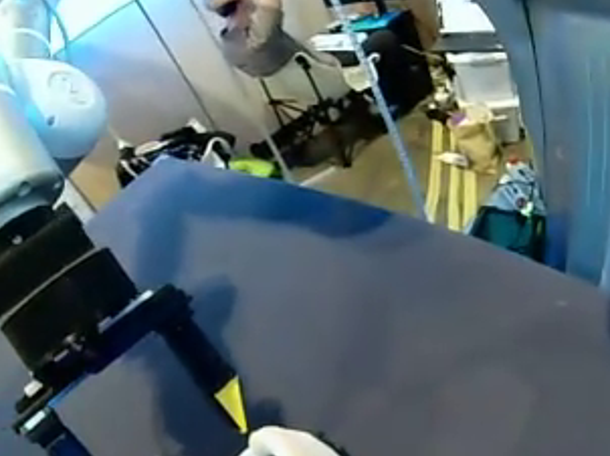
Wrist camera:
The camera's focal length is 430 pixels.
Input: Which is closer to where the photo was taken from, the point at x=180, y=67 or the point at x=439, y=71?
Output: The point at x=180, y=67.
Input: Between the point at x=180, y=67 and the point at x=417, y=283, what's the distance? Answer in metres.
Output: About 1.97 meters.
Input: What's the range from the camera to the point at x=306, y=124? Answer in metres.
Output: About 2.43 meters.
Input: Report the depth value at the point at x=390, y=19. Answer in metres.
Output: About 2.15 meters.
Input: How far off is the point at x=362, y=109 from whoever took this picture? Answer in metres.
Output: About 2.33 meters.
